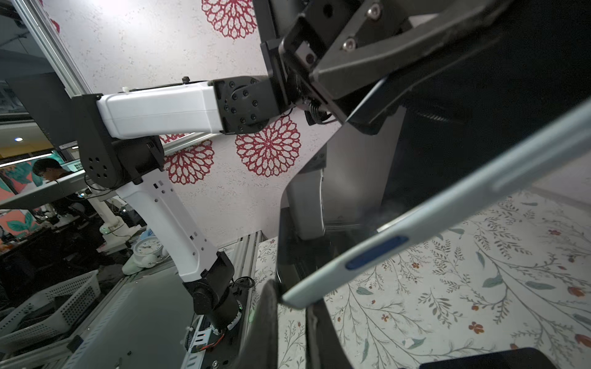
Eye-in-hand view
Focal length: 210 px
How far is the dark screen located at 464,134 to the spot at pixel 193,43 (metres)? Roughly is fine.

About 0.68 metres, straight-line.

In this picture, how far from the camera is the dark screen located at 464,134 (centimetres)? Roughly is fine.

Looks like 6 centimetres.

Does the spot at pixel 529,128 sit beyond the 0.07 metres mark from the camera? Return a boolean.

false

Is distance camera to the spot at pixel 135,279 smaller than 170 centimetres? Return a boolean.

true

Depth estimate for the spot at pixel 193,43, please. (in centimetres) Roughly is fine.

Maybe 56 centimetres.

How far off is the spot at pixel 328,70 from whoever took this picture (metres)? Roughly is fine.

Around 0.12 metres.

